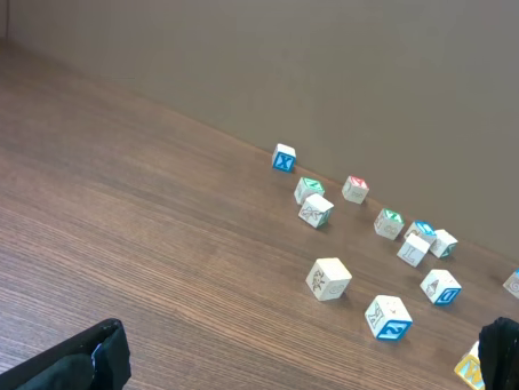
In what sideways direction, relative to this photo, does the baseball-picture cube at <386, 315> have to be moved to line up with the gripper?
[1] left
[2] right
1
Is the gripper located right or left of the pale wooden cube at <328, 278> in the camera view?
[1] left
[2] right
1
